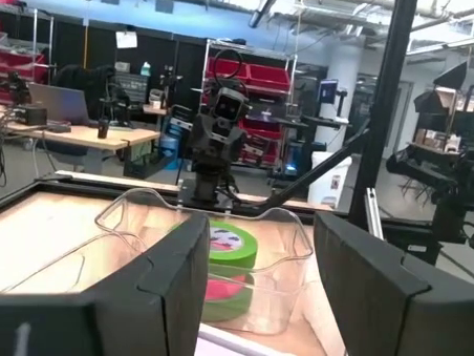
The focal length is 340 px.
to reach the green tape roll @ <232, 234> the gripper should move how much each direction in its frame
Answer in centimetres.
1.3 cm to the left, 19.7 cm down, 32.9 cm forward
